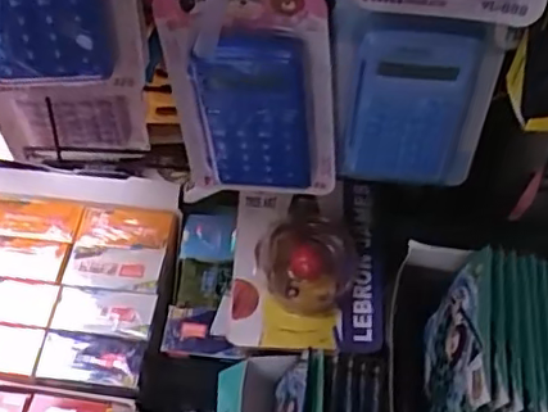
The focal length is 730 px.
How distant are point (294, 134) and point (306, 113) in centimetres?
1.7

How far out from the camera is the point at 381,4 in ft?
1.162

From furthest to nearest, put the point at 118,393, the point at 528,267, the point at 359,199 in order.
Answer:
the point at 359,199
the point at 118,393
the point at 528,267

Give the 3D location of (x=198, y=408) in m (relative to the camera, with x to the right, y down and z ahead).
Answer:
(-0.055, 0.148, 0.535)

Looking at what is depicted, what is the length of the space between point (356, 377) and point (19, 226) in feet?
0.959

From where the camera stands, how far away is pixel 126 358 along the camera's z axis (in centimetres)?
50.3

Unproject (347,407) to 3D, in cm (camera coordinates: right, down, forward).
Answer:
(4.5, 12.5, 45.5)

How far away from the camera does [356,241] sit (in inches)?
20.33

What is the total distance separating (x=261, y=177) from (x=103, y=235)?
187 millimetres

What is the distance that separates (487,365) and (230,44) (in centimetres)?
20.5

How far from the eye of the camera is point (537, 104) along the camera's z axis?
0.334 m

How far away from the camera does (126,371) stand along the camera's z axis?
19.55 inches

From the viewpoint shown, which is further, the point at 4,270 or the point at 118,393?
the point at 4,270

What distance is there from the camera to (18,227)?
1.890ft

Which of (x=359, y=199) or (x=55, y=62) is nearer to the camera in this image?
(x=55, y=62)

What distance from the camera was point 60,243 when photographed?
0.567 m

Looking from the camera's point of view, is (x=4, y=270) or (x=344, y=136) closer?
(x=344, y=136)

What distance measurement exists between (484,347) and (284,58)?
0.583 ft

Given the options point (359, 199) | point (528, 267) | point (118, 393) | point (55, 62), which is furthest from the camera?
point (359, 199)

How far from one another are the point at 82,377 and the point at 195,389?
0.271 feet

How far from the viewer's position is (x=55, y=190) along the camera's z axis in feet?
1.923

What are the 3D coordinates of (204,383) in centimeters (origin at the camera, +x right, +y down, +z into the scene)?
(-5.0, 12.8, 52.6)

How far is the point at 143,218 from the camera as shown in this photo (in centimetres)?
57.4
